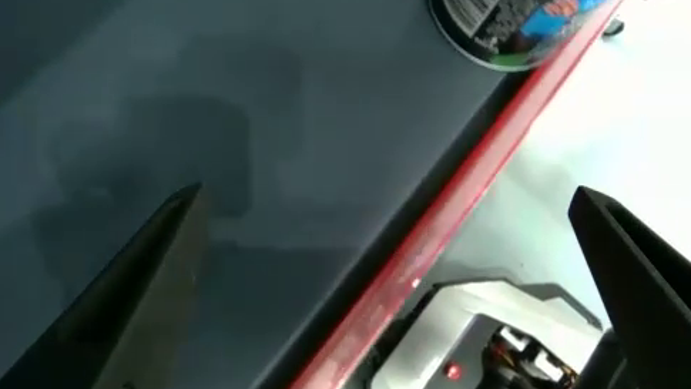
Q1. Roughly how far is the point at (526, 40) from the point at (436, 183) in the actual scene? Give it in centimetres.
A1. I get 6.6 centimetres.

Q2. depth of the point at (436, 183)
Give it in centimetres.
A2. 19.2 centimetres from the camera.

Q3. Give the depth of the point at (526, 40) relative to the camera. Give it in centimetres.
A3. Roughly 18.5 centimetres from the viewpoint.

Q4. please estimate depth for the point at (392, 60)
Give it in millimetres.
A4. Depth: 202 millimetres.

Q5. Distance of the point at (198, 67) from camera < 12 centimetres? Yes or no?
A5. no

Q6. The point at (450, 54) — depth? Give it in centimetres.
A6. Its depth is about 20.7 centimetres.

